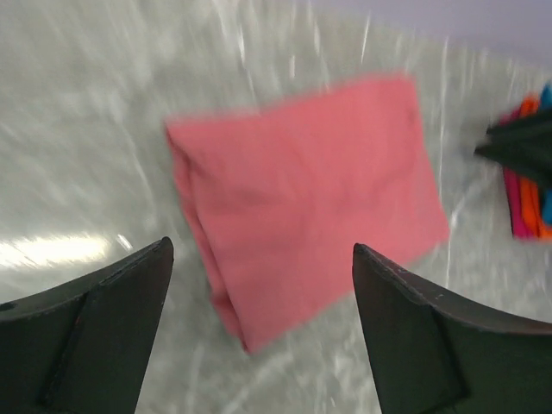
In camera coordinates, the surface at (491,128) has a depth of 38.8 cm.
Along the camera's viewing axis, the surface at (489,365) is 5.4 cm out.
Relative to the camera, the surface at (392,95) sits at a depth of 38.8 cm.
